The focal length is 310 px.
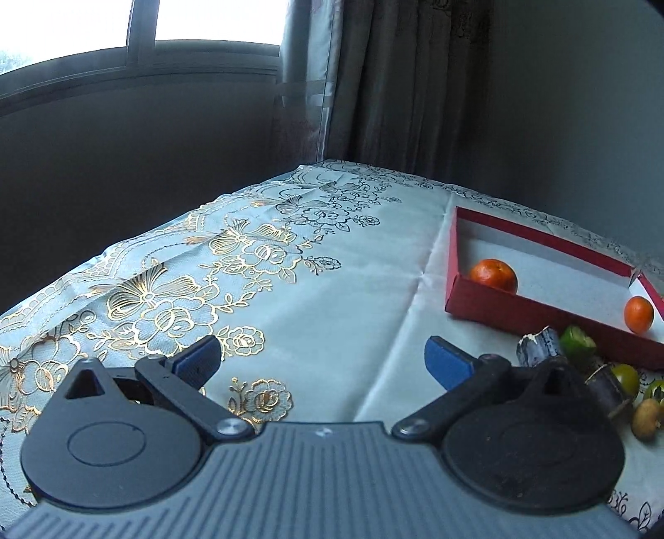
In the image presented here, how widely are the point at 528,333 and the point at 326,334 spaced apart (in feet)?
0.524

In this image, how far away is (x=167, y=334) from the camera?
18.0 cm

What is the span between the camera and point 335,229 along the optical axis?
34.6 centimetres

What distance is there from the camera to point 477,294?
0.208m

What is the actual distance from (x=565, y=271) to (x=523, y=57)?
114.9cm

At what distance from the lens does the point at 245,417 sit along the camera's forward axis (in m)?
0.138

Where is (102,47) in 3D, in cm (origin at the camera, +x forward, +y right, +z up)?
(45.2, -52.2, 50.9)

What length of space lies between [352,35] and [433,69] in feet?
1.126

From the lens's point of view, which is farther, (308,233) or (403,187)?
(403,187)

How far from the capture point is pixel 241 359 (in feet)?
0.567

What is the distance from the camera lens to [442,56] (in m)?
0.768

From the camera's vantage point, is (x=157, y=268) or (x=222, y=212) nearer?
(x=157, y=268)

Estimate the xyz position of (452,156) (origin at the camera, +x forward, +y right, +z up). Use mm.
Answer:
(1133, 527, 436)

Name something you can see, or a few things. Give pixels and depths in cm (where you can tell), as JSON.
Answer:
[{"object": "box", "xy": [535, 314], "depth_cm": 19.2}, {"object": "floral gold-patterned cloth", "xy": [233, 265], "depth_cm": 26.2}, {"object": "window", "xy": [137, 37]}]

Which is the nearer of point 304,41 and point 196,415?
point 196,415

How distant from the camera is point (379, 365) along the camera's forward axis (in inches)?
7.13

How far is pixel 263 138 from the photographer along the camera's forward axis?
0.785 m

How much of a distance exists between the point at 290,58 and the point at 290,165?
0.284 meters
